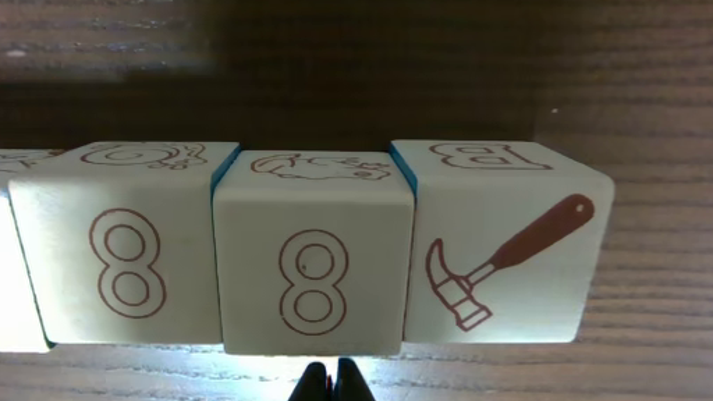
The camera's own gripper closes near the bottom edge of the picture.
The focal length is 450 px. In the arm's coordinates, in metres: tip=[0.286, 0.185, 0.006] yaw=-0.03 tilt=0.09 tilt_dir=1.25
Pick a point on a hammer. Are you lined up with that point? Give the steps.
Hammer: pixel (503, 249)
Where the gripper would land: (321, 349)
Error right in the picture ~ 0.028 m
Error up in the picture ~ 0.039 m
Picture right, in the arm's axes = (cos(yaw), sin(yaw)) = (cos(-0.03), sin(-0.03)) = (1.000, -0.030)
Picture up, in the arm's axes = (-sin(yaw), cos(yaw)) = (0.030, 1.000)
Move = error right * picture right + error up * picture up = 0.028 * (1.000, -0.030) + 0.039 * (0.030, 1.000) = (0.029, 0.038) m
Goal = tip + move = (0.286, 0.185) + (0.029, 0.038) = (0.315, 0.223) m
Length of the move = sqrt(0.029**2 + 0.038**2) = 0.048 m
Lined up (within 0.02 m)? 0.048 >= 0.02, so no
